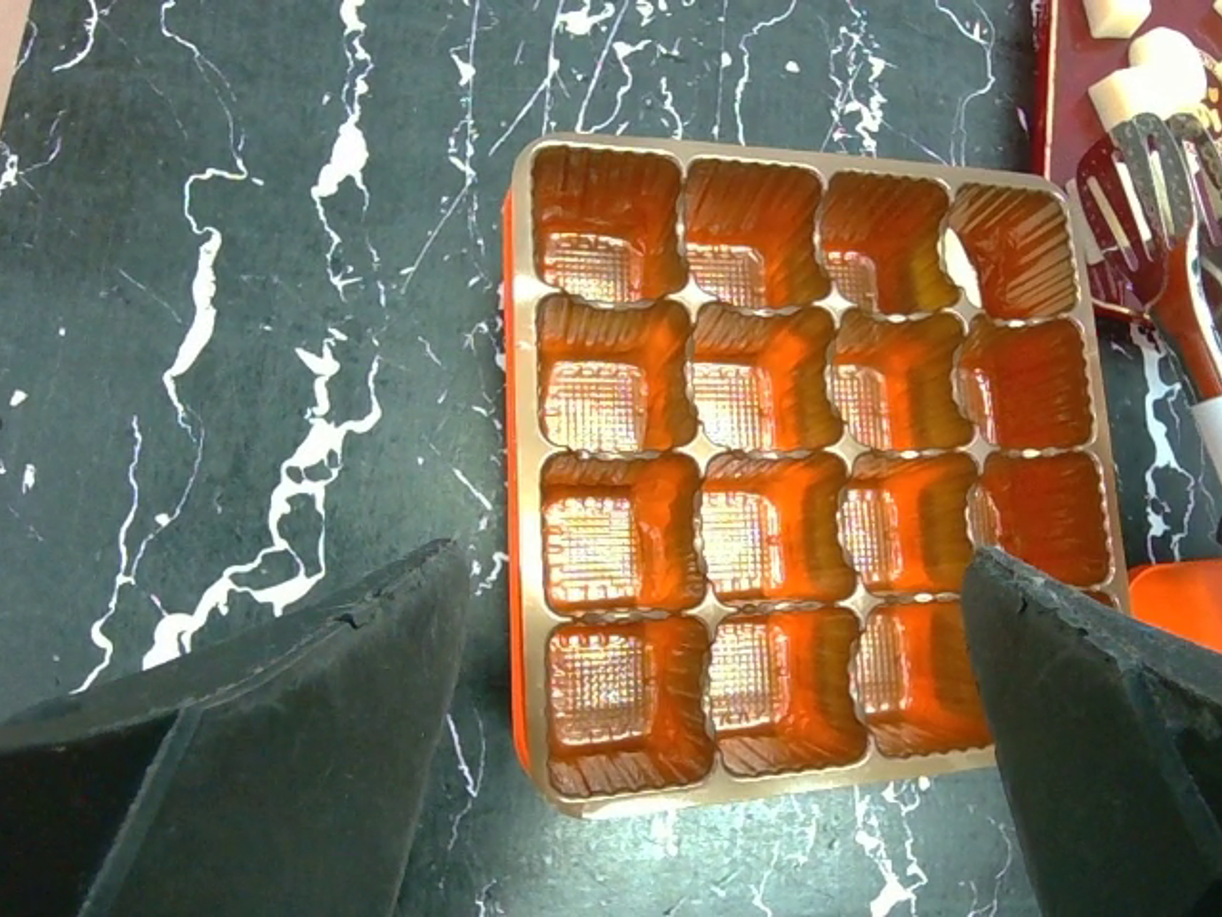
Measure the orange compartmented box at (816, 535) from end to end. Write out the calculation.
True size ≈ 17.8 cm
Edges: (809, 154), (822, 786)
Size in the image = √((822 - 809)² + (786 - 154)²) = 632 px
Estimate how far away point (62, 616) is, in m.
0.234
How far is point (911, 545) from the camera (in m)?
0.279
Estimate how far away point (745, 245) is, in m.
0.274
